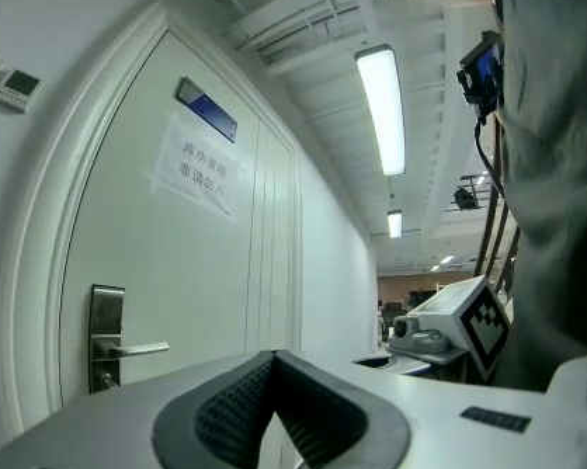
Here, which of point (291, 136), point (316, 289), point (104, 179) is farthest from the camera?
point (316, 289)

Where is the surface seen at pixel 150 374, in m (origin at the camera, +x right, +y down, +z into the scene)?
(-0.338, 0.335, 0.380)

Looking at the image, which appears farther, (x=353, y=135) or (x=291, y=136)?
(x=353, y=135)

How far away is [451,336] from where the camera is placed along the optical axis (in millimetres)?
147

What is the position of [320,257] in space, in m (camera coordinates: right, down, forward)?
(0.202, 0.169, 1.545)

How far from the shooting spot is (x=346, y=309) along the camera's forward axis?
6.752 feet

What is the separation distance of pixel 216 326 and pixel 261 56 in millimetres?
1515

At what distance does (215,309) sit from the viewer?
60.8cm

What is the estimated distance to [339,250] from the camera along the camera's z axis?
202.6 cm

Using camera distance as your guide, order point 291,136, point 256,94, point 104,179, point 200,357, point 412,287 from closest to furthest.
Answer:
1. point 104,179
2. point 200,357
3. point 256,94
4. point 291,136
5. point 412,287

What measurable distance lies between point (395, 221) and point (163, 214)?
2920 millimetres

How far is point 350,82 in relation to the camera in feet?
4.342

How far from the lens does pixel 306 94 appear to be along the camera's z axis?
144.5 centimetres

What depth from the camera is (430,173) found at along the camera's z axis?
2.378 metres

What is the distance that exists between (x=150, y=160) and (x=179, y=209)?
153 mm

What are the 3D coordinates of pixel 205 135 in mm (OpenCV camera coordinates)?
(-292, -343, 655)

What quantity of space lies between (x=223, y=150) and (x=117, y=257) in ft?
1.722

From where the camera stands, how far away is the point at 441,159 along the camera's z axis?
6.276 feet

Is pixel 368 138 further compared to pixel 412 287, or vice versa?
pixel 412 287

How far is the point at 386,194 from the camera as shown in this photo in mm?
2881

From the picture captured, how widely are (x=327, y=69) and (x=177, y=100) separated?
3.706 feet

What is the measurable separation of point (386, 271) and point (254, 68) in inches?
191.17

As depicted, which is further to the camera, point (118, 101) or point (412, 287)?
point (412, 287)
